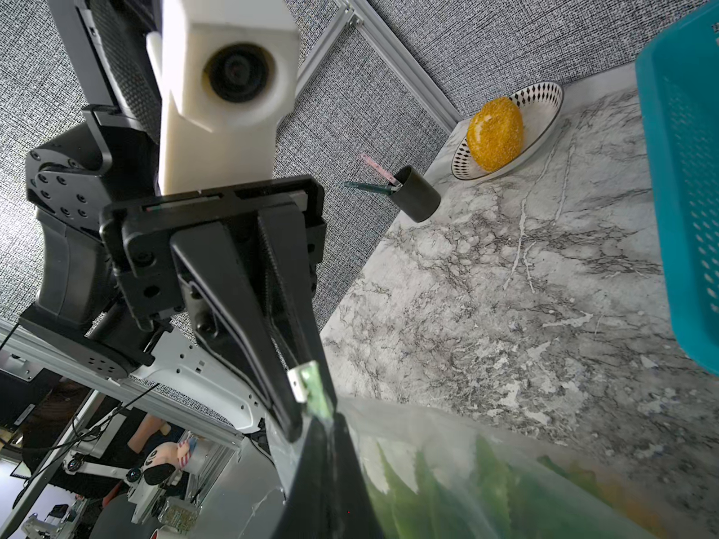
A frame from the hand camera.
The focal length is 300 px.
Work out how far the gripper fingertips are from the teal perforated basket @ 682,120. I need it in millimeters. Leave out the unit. 413
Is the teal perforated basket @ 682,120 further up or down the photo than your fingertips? up
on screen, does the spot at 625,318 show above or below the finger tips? above
